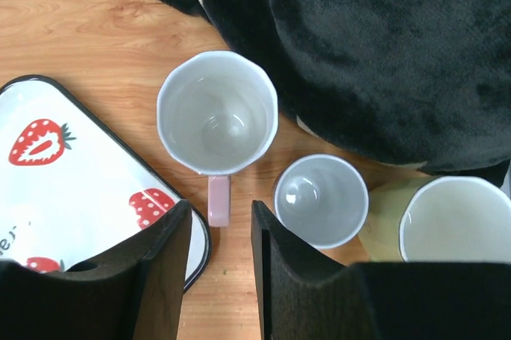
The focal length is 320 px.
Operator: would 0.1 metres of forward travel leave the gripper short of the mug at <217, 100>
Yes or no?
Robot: Yes
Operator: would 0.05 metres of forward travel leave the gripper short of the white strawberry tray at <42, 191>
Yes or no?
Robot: Yes
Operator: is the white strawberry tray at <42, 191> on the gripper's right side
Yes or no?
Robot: No
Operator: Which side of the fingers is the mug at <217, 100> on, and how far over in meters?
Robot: Left by 0.009 metres
